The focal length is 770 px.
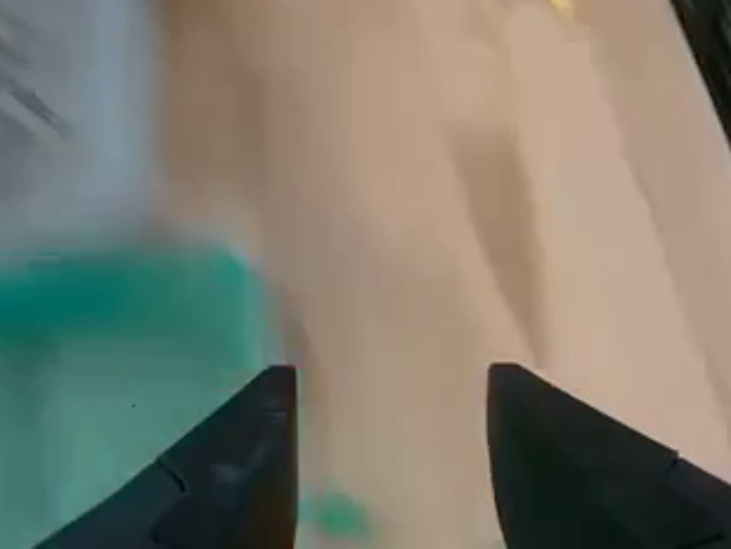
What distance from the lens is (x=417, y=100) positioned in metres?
0.35

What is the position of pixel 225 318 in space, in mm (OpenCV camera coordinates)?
(-56, 17, 304)

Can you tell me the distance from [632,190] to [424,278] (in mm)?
107

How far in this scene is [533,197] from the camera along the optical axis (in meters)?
0.34

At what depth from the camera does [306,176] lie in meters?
0.33

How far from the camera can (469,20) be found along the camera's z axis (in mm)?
367

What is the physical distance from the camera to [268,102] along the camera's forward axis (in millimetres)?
338

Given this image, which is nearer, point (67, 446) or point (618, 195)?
point (67, 446)

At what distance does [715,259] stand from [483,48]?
0.465 ft

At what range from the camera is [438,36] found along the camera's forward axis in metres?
0.36

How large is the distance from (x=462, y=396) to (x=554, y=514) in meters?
0.23

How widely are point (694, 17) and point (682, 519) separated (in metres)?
0.38

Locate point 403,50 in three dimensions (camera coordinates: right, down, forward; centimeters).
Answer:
(1.7, -10.4, 35.7)

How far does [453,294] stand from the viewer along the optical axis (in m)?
0.32

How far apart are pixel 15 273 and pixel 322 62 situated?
0.529 feet

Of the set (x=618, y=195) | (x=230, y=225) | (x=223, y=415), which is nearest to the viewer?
(x=223, y=415)

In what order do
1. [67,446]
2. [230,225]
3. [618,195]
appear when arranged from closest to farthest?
[67,446] < [230,225] < [618,195]

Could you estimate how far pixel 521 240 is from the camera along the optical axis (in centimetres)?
33.5

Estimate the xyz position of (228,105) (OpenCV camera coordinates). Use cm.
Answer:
(-6.1, -7.4, 33.5)

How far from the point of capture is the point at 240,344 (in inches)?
11.87

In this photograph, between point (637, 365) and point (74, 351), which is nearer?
point (74, 351)

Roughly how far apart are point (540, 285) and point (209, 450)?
0.27 metres

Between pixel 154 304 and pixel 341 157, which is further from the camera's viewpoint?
pixel 341 157
